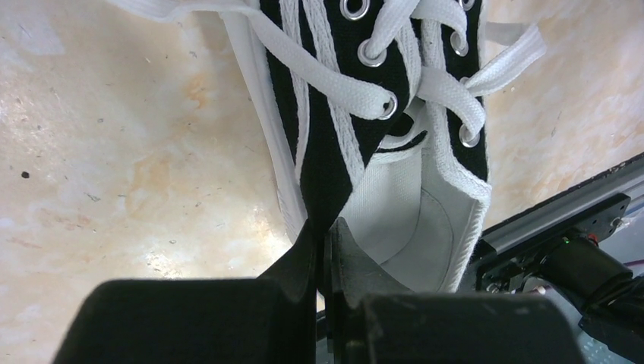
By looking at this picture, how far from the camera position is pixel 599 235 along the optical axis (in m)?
0.39

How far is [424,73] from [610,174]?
1.147ft

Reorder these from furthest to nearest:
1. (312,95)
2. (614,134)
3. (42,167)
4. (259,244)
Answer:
(614,134) → (259,244) → (42,167) → (312,95)

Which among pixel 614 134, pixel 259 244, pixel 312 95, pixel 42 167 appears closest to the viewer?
pixel 312 95

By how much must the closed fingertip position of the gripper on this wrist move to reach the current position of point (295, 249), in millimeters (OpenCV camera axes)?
(-10, 2, -45)

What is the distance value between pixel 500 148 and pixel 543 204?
0.12 metres

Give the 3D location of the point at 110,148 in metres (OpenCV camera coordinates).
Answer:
(-0.097, -0.015, 0.145)

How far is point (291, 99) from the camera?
0.361ft

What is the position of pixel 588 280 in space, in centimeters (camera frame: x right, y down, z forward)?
(25.3, 9.5, 31.5)

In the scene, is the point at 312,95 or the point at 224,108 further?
the point at 224,108

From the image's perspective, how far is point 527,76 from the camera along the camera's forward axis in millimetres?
215

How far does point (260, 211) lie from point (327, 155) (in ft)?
0.33

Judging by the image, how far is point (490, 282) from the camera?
346 millimetres

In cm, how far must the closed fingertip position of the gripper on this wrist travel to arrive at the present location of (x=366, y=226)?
2.6

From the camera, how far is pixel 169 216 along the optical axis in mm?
175

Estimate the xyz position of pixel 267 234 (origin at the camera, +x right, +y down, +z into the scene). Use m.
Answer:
(-0.038, 0.033, 0.208)

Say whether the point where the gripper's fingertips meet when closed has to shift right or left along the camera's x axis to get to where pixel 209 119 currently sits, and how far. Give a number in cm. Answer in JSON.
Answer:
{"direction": "left", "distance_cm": 5.5}

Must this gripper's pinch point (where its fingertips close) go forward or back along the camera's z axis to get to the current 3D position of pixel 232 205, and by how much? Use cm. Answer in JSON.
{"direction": "forward", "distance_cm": 3.7}

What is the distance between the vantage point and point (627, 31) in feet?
0.74

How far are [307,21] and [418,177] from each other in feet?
0.30

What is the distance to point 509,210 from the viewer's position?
0.30 metres

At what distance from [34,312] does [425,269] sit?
0.21 m

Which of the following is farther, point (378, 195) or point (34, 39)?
point (378, 195)

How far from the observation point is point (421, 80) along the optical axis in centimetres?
11.1

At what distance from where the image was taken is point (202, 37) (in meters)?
0.13

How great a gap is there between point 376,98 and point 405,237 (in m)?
0.10

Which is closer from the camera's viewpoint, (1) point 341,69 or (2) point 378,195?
(1) point 341,69
